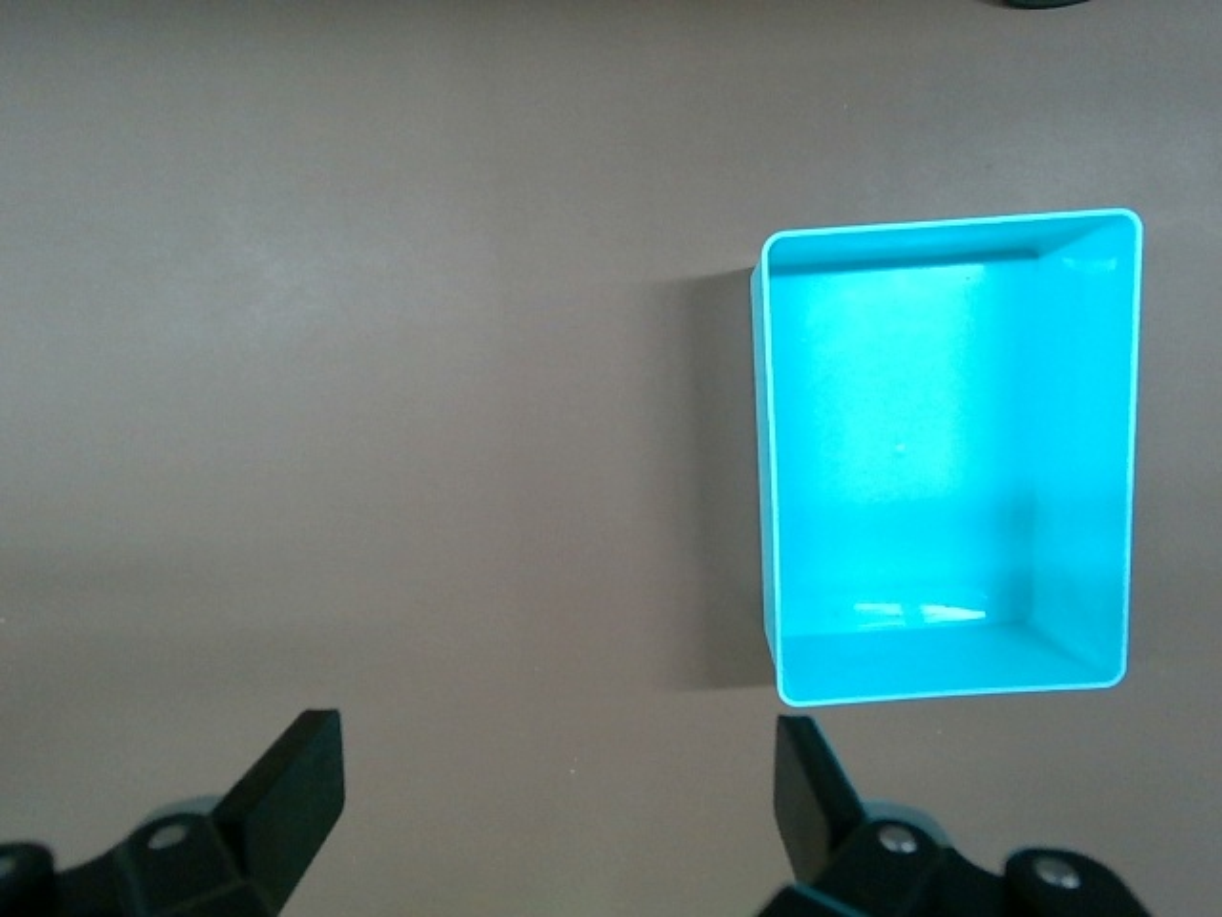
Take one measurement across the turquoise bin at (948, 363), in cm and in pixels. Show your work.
Real size: about 32.2 cm
Edge pixels: (945, 222), (963, 694)
Size in the image = sqrt((963 - 945)^2 + (694 - 222)^2) = 472 px
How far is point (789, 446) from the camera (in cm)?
58.7
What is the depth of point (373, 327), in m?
0.577
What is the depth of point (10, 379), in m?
0.586
